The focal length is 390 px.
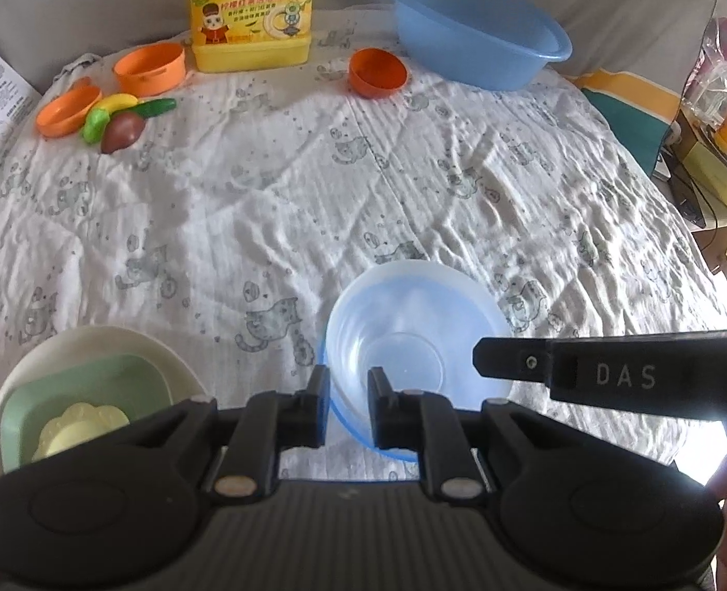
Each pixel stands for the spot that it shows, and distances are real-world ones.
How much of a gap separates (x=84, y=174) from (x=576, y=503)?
427 mm

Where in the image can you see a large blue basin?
(479, 28)

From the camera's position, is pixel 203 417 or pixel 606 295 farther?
pixel 606 295

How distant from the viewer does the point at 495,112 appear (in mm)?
421

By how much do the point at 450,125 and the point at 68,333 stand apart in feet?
1.344

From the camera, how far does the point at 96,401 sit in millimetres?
193

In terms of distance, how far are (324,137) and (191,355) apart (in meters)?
0.240

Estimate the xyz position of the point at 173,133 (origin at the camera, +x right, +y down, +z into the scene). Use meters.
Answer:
(-0.191, -0.163, 0.331)

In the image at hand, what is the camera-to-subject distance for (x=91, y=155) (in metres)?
0.308

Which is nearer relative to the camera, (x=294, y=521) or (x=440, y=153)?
(x=294, y=521)

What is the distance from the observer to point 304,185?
31.6 centimetres

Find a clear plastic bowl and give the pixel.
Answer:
(411, 328)

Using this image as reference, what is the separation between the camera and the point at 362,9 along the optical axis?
1.563ft

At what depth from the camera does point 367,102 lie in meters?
0.390

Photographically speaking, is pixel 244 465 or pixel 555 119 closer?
pixel 244 465

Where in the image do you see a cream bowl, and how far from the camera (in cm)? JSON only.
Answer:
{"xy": [85, 344], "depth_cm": 20.4}

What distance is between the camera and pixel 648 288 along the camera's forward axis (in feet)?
1.004

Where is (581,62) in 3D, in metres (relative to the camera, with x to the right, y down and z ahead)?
(0.429, -0.442, 0.555)

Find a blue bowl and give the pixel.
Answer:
(386,450)

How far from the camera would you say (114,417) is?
0.189 meters

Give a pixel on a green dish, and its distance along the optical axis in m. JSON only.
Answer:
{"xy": [85, 390], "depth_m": 0.194}

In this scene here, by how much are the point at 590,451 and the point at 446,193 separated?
29.7cm

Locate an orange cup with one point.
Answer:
(150,69)
